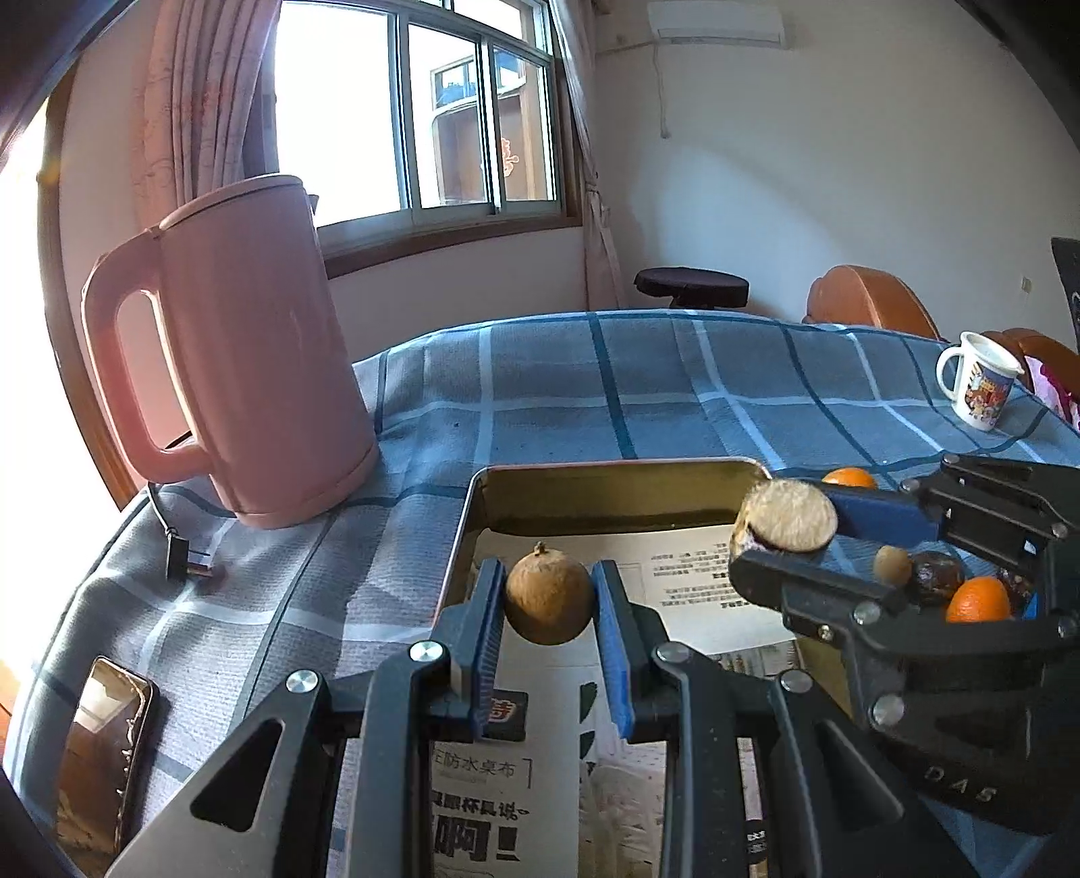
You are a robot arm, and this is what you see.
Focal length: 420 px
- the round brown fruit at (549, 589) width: 2.4 cm
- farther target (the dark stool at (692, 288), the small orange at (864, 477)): the dark stool
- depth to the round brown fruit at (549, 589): 10.1 cm
